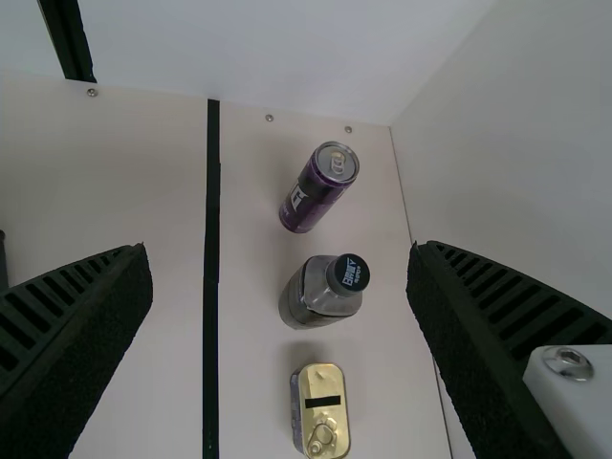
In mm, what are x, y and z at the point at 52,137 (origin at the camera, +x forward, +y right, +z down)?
(484, -331, -119)

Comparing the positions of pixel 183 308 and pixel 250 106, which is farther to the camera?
pixel 250 106

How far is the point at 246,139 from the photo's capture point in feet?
1.898

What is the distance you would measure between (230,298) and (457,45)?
1.536ft

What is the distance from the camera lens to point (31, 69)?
1.653ft

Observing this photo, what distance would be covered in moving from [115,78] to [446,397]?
64.7cm

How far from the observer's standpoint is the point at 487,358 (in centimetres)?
6.5

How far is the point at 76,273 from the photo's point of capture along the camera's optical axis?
0.092m

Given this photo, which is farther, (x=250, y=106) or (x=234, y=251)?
(x=250, y=106)

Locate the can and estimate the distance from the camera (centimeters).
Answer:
[317, 187], 43.2 centimeters

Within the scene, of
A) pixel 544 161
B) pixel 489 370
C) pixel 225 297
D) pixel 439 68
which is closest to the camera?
pixel 489 370

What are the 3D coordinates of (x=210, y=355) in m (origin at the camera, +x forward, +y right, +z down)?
(0.446, -0.114, 0.150)

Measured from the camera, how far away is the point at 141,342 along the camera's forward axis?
42.7cm

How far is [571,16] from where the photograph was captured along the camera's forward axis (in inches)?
14.78

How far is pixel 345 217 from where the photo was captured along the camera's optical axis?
582mm

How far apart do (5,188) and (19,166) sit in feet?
0.107

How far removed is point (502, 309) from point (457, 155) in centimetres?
49.5

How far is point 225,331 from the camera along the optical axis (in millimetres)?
462
